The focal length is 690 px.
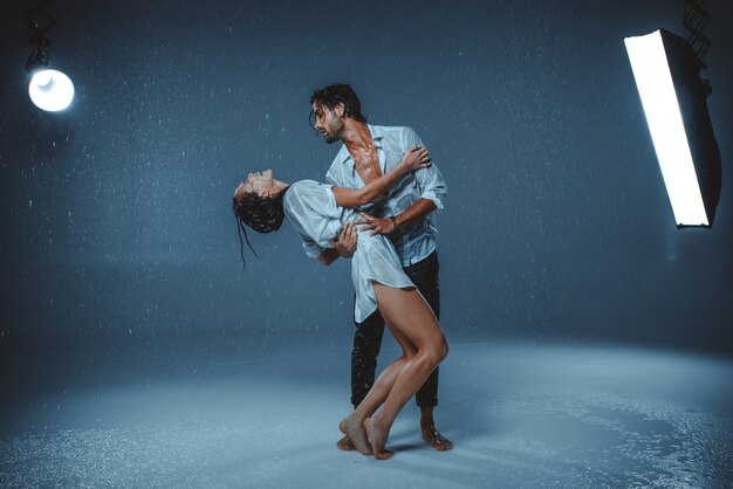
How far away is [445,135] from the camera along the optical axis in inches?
226

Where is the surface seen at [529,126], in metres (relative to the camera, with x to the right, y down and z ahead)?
(1.37, -0.99, 5.75)

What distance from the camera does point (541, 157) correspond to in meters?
5.75

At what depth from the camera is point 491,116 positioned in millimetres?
5770

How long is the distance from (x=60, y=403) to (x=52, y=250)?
2378mm

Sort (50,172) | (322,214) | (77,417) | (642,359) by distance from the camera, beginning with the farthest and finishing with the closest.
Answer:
(50,172), (642,359), (77,417), (322,214)

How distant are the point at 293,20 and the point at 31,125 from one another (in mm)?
2195

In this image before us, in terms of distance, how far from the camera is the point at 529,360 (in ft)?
13.9

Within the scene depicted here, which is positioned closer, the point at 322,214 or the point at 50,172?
the point at 322,214

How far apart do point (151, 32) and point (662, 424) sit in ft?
15.4

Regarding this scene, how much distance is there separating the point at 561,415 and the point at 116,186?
13.2 ft

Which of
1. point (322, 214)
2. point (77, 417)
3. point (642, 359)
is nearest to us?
point (322, 214)

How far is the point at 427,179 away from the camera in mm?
2498

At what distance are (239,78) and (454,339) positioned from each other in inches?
108

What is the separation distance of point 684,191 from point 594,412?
1.30m

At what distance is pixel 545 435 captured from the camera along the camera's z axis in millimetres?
2709

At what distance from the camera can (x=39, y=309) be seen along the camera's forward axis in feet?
16.9

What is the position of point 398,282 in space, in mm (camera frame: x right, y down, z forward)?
(111, 131, 2359)

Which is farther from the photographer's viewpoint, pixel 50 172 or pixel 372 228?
pixel 50 172

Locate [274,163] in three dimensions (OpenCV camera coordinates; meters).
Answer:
(-0.76, -0.67, 5.68)

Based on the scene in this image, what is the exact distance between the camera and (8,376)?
378 cm

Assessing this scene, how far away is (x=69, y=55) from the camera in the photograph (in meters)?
5.28

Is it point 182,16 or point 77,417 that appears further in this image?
point 182,16
